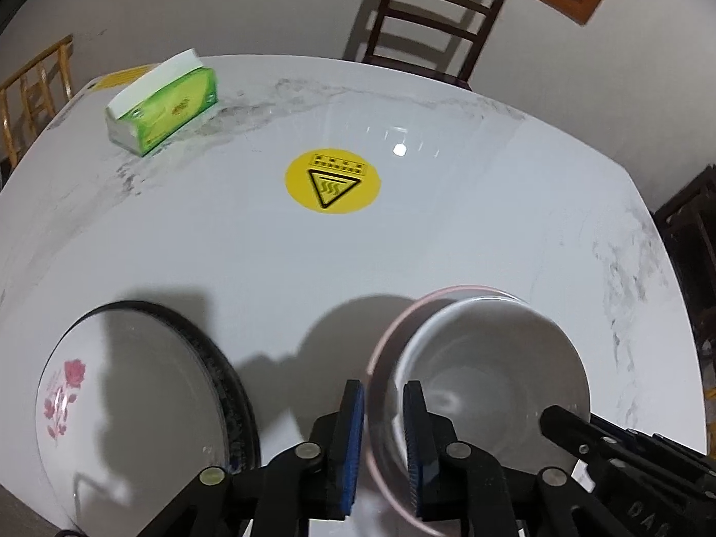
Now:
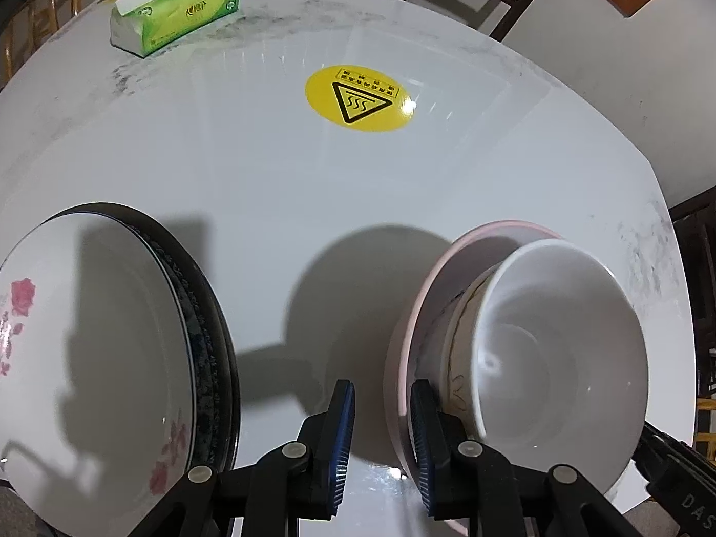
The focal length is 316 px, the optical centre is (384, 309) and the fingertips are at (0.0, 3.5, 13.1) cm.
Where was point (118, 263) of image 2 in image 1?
[150, 342]
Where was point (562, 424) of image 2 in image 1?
[518, 446]
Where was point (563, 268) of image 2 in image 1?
[493, 315]
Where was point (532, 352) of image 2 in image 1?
[485, 386]
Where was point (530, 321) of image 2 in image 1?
[478, 360]
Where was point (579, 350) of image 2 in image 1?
[525, 380]
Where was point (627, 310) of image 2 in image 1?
[559, 342]
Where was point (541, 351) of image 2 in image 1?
[493, 384]
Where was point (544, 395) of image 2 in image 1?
[498, 422]
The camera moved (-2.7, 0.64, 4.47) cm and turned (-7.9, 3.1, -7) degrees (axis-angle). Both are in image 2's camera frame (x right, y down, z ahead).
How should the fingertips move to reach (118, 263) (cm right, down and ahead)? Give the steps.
In image 1: (150, 342)
Lens distortion: too large to triangulate
Estimated depth ~ 11.7 cm
Right of the camera ~ -13.5 cm
Down from the camera ~ -2.3 cm
From the fingertips = (right, down, depth) - fingertips = (-13.5, -2.3, 11.7) - (0.0, 3.5, 13.1) = (-13.5, -5.8, -1.4) cm
Is that point where the fingertips would close? no
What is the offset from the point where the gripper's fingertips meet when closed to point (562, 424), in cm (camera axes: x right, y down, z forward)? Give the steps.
In image 1: (518, 446)
Lens distortion: too large to triangulate
Estimated depth ~ 14.1 cm
Right of the camera ~ 9.5 cm
Down from the camera ~ 6.1 cm
From the fingertips = (right, down, depth) - fingertips = (9.5, 6.1, 14.1) - (0.0, 3.5, 13.1) = (9.5, 2.6, 1.0) cm
Is that point where the fingertips would close? no
